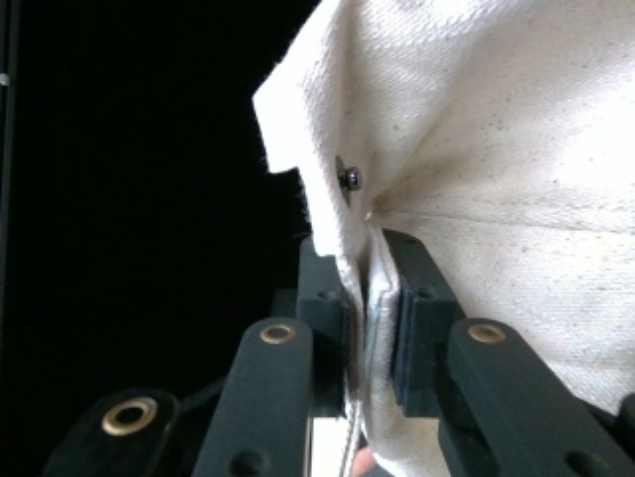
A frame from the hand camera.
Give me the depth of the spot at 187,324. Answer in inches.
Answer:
It's roughly 46.1 in from the lens.
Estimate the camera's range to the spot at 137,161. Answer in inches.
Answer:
Looks like 40.9 in.
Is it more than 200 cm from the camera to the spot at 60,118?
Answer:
nope
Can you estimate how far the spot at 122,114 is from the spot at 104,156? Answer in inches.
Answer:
Roughly 4.2 in in a straight line.
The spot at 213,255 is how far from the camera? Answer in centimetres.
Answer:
It's about 119.1 cm away.
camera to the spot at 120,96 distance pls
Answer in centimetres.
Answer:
Its depth is about 99.4 cm.
